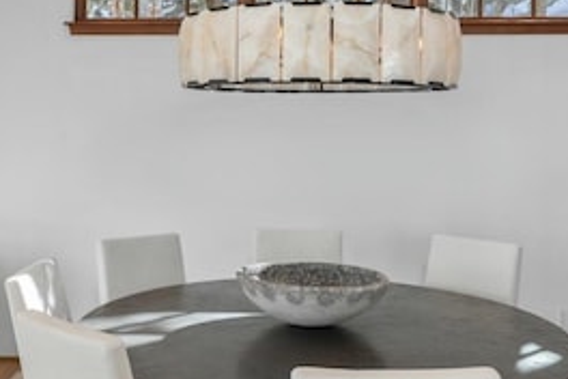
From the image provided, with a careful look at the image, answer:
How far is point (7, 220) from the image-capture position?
4067 millimetres

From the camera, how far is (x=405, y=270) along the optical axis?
4226 mm

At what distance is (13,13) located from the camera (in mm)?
3990

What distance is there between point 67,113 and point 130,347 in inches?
86.6

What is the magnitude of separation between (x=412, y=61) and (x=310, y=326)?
851 mm

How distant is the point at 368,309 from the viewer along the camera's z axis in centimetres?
239

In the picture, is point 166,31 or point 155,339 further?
point 166,31

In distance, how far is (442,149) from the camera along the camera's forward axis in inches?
165

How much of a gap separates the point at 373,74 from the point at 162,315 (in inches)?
41.2

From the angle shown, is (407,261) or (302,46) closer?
(302,46)

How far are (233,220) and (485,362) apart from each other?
221 centimetres

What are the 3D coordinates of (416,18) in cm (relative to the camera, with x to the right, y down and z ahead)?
(37, -49, 216)

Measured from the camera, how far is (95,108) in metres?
4.05

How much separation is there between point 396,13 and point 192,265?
2.36 meters

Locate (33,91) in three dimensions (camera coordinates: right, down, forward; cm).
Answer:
(-139, -54, 402)

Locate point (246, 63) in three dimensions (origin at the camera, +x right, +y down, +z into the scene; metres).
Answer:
(-0.11, -0.36, 2.14)

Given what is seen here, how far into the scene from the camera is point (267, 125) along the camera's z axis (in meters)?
4.12

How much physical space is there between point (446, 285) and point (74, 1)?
2430mm

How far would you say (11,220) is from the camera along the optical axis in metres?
4.07

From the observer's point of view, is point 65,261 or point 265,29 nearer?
point 265,29

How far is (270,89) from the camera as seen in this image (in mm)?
2329
